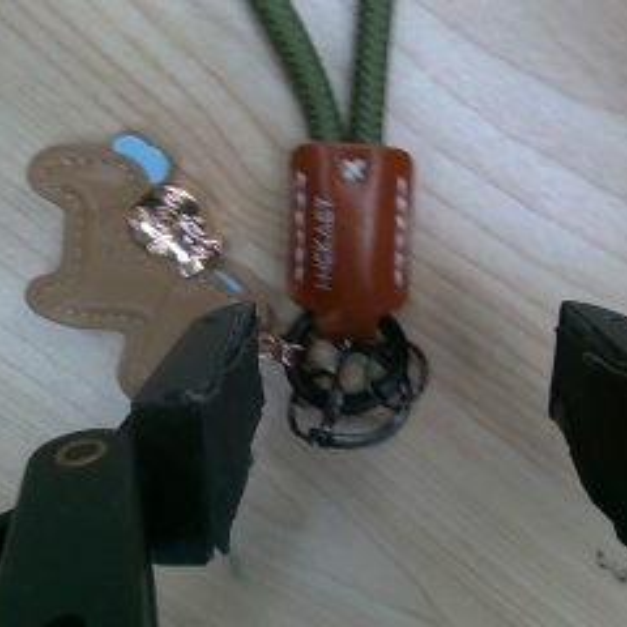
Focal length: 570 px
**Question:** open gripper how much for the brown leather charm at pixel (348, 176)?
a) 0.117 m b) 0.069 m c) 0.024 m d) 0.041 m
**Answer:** c

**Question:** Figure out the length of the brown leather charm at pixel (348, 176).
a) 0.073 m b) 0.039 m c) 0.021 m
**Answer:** b

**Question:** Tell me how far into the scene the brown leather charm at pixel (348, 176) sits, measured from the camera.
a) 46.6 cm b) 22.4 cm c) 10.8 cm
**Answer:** c

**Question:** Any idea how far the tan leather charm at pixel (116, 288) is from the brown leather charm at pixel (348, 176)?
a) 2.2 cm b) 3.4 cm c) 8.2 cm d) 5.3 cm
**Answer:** d

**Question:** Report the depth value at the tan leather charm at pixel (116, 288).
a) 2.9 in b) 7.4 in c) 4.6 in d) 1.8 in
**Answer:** c

